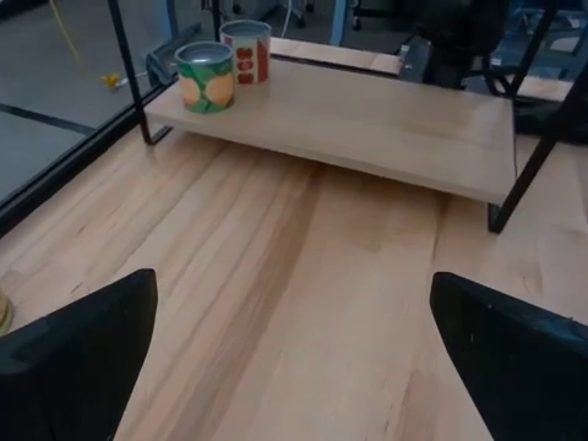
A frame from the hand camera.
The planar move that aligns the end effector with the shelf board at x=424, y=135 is 6.2 inches to the right and 0.1 inches up.
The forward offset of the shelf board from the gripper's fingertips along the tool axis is 13.2 inches.
